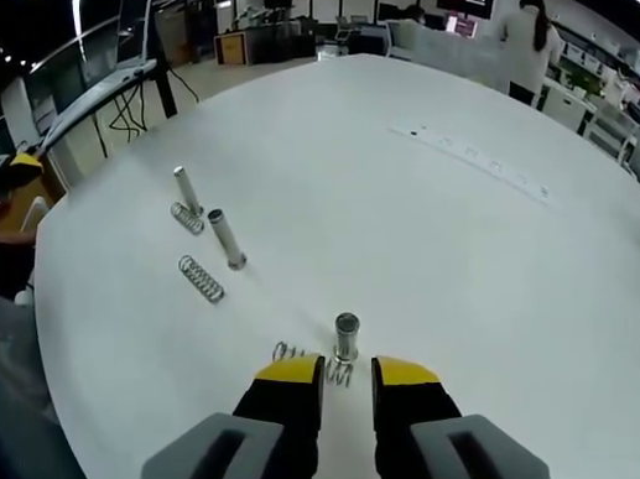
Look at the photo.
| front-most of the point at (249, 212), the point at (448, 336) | the point at (448, 336) |
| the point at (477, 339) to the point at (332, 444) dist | 128 millimeters |
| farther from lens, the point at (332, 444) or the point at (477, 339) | the point at (477, 339) |
